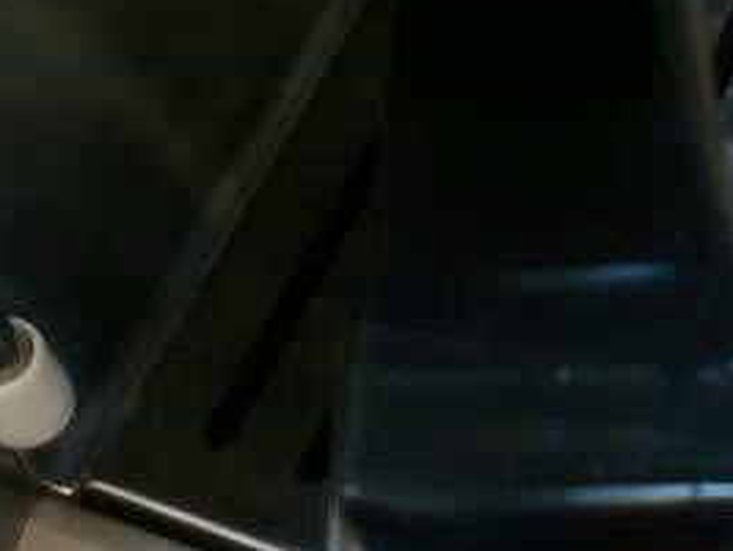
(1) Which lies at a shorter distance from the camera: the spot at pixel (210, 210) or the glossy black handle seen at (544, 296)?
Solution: glossy black handle seen at (544, 296)
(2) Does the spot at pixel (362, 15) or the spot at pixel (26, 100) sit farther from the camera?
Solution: spot at pixel (362, 15)
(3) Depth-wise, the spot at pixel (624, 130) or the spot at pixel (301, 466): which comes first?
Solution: spot at pixel (624, 130)
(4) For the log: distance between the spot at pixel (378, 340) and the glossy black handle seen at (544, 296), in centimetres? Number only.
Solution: 1.0
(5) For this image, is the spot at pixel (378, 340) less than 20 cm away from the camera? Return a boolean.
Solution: true
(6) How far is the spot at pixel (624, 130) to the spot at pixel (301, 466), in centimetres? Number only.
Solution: 14.8
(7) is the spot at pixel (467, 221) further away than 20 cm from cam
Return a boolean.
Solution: false
